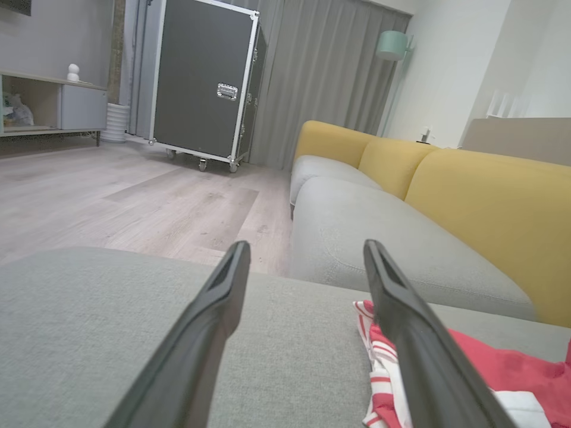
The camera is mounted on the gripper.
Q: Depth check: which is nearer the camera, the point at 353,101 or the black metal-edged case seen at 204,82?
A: black metal-edged case seen at 204,82
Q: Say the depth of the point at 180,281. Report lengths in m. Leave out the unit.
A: 0.367
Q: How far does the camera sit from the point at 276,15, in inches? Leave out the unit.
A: 128.5
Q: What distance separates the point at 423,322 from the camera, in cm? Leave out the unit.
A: 6.7
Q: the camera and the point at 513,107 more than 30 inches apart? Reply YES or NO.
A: YES
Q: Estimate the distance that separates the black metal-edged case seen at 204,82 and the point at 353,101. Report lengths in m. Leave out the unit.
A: 1.855
